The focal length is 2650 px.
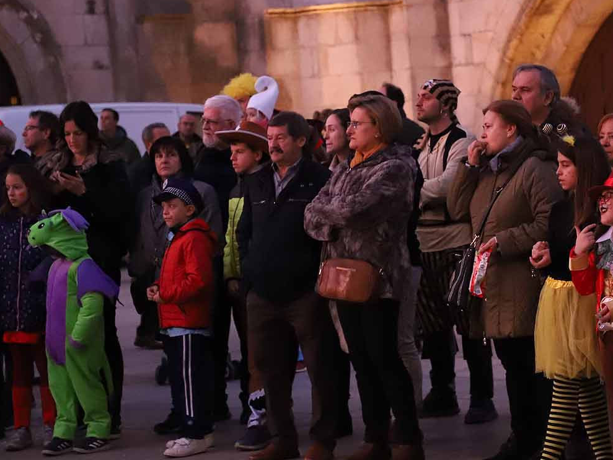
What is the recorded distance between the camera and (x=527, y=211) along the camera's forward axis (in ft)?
39.5

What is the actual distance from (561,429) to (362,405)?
1813 millimetres

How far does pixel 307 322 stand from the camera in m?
13.1

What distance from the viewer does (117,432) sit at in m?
14.9

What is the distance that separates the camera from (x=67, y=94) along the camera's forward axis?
1236 inches

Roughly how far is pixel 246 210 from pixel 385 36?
1697cm

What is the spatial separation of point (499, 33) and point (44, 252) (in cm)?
1490

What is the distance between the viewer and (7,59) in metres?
31.4

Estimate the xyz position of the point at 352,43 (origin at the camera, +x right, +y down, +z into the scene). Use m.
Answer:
(0.52, -2.13, 30.30)

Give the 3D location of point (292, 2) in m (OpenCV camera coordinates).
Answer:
(-0.16, -2.67, 31.13)

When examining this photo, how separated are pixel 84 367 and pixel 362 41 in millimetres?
16353

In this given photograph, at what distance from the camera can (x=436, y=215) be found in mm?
13799

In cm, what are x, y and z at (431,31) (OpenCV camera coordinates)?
(143, -226, 3016)

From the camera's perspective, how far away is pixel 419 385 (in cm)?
1412

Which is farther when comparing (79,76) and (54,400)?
(79,76)

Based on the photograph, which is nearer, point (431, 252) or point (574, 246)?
point (574, 246)

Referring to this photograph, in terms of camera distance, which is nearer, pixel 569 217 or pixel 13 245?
pixel 569 217

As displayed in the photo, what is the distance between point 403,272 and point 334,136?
1357 millimetres

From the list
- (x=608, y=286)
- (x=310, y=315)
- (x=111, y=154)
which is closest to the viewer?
(x=608, y=286)

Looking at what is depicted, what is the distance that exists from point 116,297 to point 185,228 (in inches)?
36.0

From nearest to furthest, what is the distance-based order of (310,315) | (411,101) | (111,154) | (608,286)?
(608,286), (310,315), (111,154), (411,101)

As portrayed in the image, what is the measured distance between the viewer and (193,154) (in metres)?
20.3

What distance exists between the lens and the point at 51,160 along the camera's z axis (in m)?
15.3
